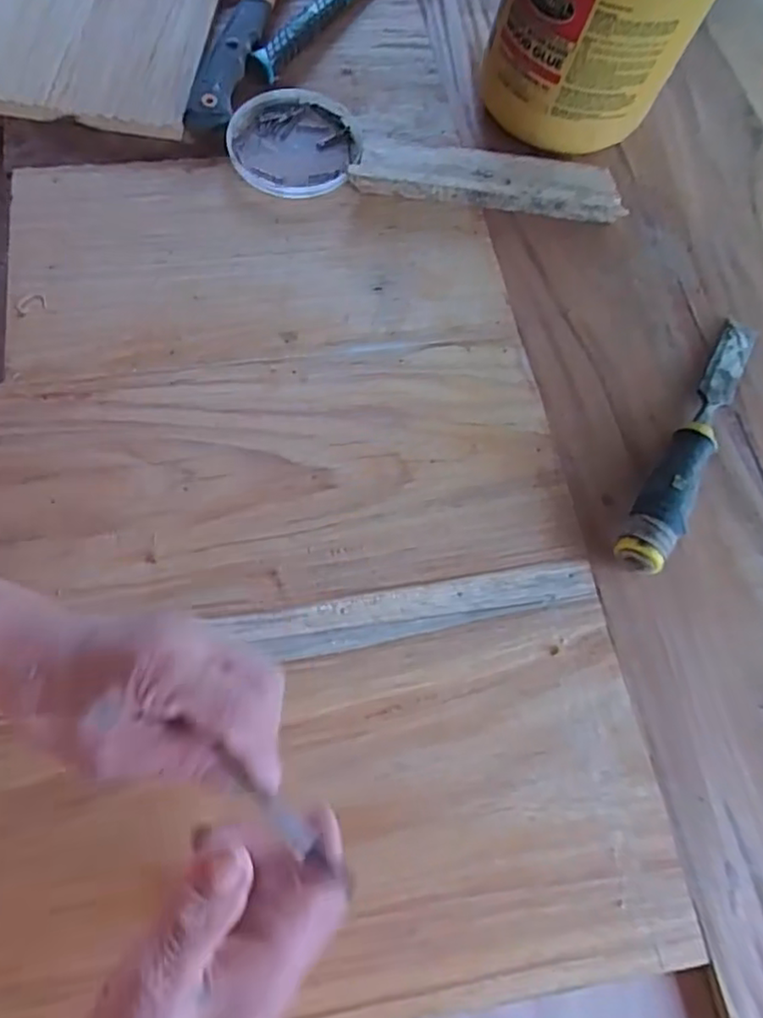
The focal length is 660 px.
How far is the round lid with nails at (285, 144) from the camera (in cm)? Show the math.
Edge pixels: (225, 146), (361, 146)
Real span ≈ 12.4 cm
Span in the image = 361 − 225 = 136 px
Depth = focal length × real span / span in the image = 660 × 12.4 / 136 = 60.2 cm
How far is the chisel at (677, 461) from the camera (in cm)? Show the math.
Edge pixels: (752, 333), (634, 569)
Real span ≈ 19.7 cm
Span in the image = √((752 − 634)² + (569 − 333)²) = 264 px
Depth = focal length × real span / span in the image = 660 × 19.7 / 264 = 49.2 cm
